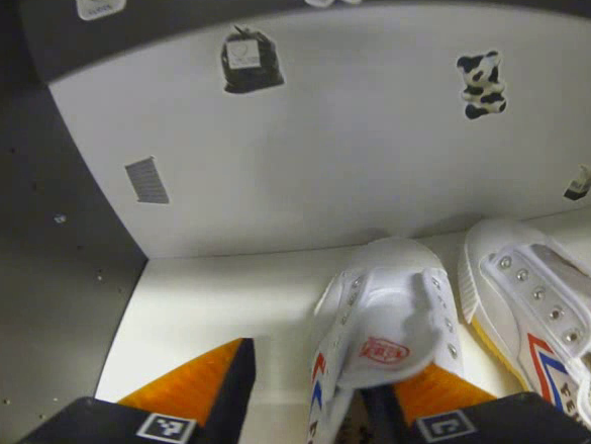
(1) Estimate the camera's range to the surface at (x=552, y=329). Answer in cm.
Solution: 10.8 centimeters
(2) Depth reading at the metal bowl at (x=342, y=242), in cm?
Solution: Metal bowl not found
(3) Find the cabinet shelf and give the pixel.
Solution: (x=181, y=298)
